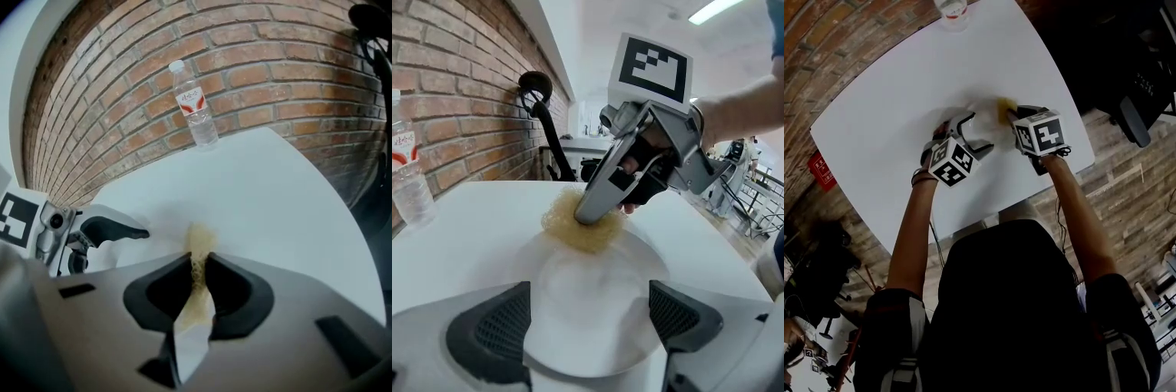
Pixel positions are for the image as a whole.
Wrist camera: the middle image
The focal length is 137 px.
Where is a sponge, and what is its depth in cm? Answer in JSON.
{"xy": [580, 226], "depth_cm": 15.6}
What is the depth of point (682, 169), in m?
0.126
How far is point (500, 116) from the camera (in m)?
0.411
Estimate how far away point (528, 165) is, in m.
0.772
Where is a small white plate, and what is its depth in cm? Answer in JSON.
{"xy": [590, 297], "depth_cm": 10.8}
